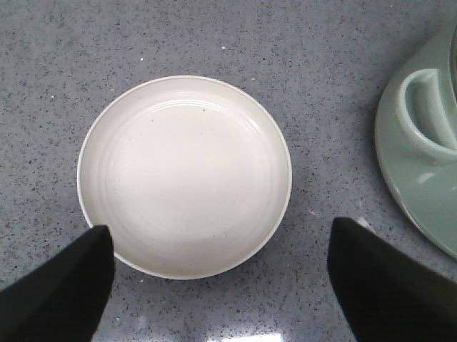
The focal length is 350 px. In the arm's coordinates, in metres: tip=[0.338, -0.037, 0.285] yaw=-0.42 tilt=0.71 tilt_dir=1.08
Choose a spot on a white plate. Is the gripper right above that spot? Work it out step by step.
White plate: pixel (184, 169)
Where the gripper would land: (201, 264)
Offset right in the image: about -0.018 m
Offset up in the image: about 0.091 m
Image right, in the arm's axes = (cos(yaw), sin(yaw)) = (cos(-0.42), sin(-0.42)) = (0.913, -0.408)
Image up, in the arm's axes = (-sin(yaw), cos(yaw)) = (0.408, 0.913)
Move = offset right * image right + offset up * image up = -0.018 * (0.913, -0.408) + 0.091 * (0.408, 0.913) = (0.021, 0.090) m
Target = tip + move = (0.338, -0.037) + (0.021, 0.090) = (0.359, 0.053) m
Length of the move = sqrt(0.021^2 + 0.090^2) = 0.092 m
Lined up (within 0.02 m)? 0.092 >= 0.02, so no
